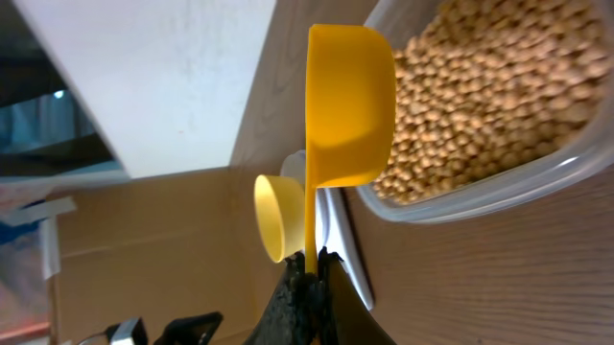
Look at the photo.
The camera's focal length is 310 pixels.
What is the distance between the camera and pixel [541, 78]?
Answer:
It's about 135mm away.
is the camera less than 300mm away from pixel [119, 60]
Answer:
no
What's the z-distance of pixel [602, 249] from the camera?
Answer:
About 154mm.
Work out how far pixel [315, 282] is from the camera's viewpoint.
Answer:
Depth: 81mm.
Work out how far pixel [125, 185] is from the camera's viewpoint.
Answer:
Its depth is about 1103mm.
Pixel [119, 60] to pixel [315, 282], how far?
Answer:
That's roughly 636mm.
